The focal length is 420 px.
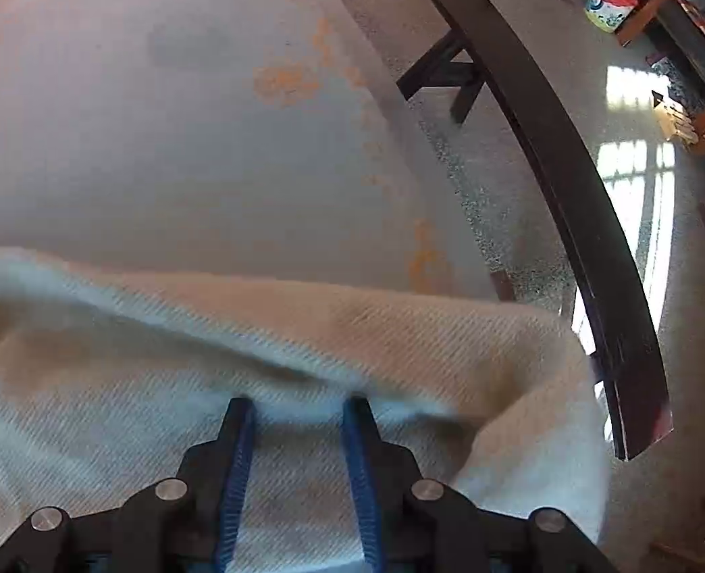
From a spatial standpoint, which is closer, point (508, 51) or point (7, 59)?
point (7, 59)

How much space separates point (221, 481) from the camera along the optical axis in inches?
3.02

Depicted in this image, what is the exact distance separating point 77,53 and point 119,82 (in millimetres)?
35

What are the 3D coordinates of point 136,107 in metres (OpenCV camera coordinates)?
(-0.073, -0.064, 0.121)

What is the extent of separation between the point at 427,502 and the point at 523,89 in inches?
28.97

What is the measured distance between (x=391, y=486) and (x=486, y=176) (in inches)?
45.51

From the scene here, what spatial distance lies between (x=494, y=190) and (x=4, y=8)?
114.7cm

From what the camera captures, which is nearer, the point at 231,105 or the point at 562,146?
the point at 231,105

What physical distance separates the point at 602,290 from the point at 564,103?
1.141 m

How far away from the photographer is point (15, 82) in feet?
0.383

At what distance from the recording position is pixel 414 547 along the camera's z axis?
0.066m

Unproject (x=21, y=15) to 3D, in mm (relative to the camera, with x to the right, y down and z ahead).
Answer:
(-165, -147, 130)

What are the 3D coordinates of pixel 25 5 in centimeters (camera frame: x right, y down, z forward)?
(-16.9, -15.9, 13.2)

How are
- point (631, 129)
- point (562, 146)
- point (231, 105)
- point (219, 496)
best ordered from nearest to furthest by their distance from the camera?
point (219, 496) < point (231, 105) < point (562, 146) < point (631, 129)

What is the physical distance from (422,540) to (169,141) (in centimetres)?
13.0

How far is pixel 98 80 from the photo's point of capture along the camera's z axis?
0.122 m

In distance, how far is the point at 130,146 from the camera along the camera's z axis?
11.6 centimetres

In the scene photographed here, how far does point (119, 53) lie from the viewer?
127 mm

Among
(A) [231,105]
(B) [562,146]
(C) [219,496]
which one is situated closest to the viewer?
(C) [219,496]

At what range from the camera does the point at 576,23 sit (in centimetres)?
154.1

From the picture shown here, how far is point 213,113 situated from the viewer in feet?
0.408

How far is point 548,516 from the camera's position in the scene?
0.221 ft

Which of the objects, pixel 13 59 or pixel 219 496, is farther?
pixel 13 59
